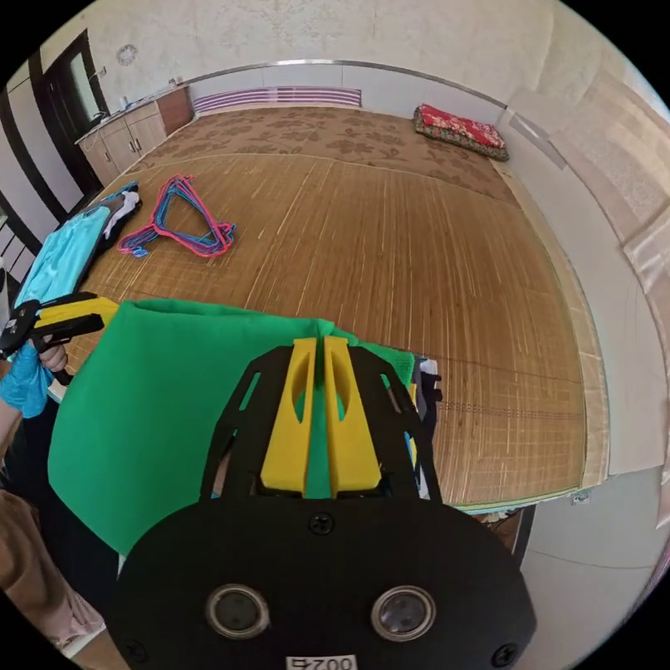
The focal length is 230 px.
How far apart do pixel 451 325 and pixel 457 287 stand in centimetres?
10.5

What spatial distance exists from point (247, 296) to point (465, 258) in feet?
1.697

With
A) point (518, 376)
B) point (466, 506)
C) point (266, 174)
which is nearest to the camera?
point (466, 506)

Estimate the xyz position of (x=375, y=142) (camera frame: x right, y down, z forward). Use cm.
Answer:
(19.0, -85.1, 82.4)

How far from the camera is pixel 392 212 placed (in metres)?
0.574

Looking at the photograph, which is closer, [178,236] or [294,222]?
[178,236]

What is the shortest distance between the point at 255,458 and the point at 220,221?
25.00 inches

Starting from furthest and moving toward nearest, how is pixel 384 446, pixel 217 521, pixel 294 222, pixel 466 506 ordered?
pixel 294 222
pixel 466 506
pixel 384 446
pixel 217 521

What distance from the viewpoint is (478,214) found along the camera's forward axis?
620 millimetres

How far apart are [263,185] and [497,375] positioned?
783 millimetres

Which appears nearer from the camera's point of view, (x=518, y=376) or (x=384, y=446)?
(x=384, y=446)

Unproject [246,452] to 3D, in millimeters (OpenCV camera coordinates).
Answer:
(-27, 36, 62)

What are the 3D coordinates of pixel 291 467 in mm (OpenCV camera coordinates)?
(-12, 39, 61)

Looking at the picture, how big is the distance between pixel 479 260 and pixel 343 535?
65.3 centimetres

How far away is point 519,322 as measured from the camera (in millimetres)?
450

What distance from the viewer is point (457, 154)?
2.831 ft

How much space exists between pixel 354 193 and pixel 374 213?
110mm

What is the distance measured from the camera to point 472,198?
663 millimetres

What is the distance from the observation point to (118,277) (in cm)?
42.7

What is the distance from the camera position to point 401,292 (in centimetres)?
45.9

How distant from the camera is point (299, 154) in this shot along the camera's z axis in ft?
2.342

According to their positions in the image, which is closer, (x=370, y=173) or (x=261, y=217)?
(x=261, y=217)

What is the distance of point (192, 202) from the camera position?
1.794ft
